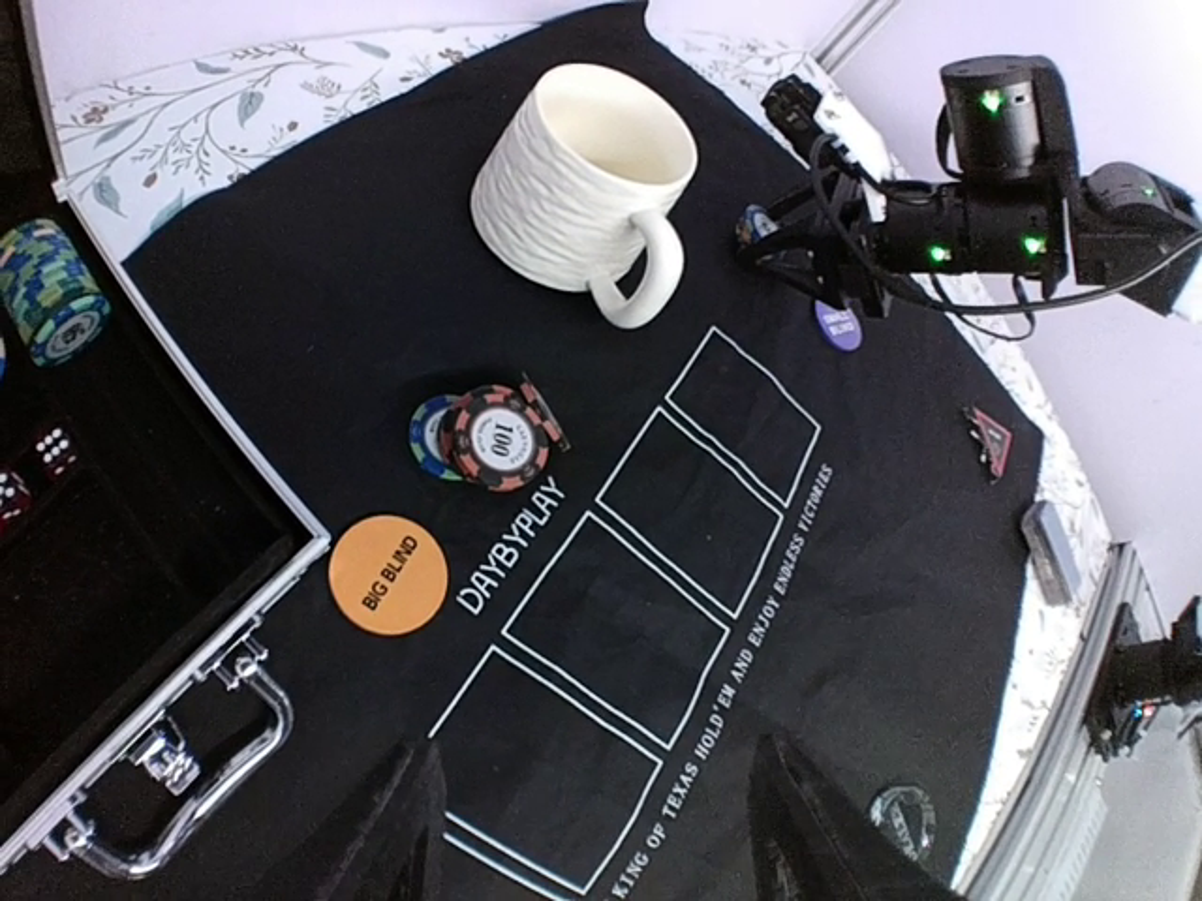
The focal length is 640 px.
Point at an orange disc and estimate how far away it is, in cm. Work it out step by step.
Position in the image: (385, 562)
Endpoints: (346, 532), (431, 617)
Apparent span = sqrt((431 - 346)^2 + (617 - 532)^2) = 120 px
Actual span ≈ 4.8 cm
Distance = focal length * actual span / apparent span = 640 * 4.8 / 120 = 25.6 cm
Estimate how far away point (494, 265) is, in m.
0.32
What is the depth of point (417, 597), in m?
0.25
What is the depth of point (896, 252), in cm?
33.7
